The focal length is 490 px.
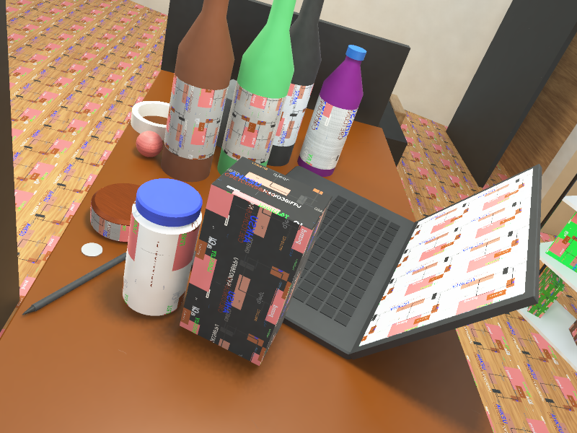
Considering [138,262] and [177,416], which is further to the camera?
[138,262]

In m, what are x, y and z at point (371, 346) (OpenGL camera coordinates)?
(0.089, -0.138, -0.527)

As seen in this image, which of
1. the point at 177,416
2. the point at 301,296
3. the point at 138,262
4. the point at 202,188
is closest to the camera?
the point at 177,416

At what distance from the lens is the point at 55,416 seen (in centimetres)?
41.3

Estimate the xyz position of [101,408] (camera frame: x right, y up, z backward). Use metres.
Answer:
(-0.163, -0.167, -0.430)

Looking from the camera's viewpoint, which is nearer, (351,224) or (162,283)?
(162,283)

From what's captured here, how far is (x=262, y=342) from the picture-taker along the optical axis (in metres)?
0.492

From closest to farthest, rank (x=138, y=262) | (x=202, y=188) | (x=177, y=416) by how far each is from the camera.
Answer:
(x=177, y=416)
(x=138, y=262)
(x=202, y=188)

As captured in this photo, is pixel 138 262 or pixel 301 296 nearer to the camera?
pixel 138 262

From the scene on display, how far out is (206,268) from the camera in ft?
1.543

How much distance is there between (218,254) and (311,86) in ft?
1.382

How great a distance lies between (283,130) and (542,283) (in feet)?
5.686

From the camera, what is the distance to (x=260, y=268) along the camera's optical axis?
0.447 metres

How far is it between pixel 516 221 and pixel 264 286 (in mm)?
315

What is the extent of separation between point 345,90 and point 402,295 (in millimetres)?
353

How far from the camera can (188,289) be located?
0.492 metres

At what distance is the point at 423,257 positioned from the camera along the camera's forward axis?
65.2 cm

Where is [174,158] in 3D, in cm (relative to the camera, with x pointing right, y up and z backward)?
(-16.7, 8.5, -72.2)

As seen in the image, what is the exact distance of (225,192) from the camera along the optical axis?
16.54 inches

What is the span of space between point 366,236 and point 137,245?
37.2 cm

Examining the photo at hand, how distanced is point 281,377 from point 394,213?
0.396 metres

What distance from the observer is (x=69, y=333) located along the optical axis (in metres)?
0.480

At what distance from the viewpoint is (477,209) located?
683 millimetres
